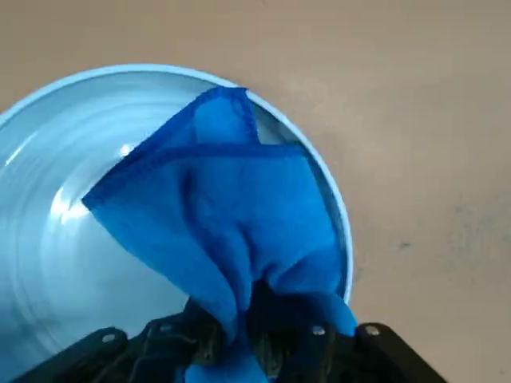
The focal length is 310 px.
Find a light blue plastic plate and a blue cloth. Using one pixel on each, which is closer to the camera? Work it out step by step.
Light blue plastic plate: at (69, 283), depth ≈ 16.8 cm
Blue cloth: at (220, 211), depth ≈ 13.5 cm
Compare the depths: 13.5 < 16.8
Closer: blue cloth
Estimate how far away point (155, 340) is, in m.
0.096
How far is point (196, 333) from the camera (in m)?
0.105
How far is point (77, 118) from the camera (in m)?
0.151
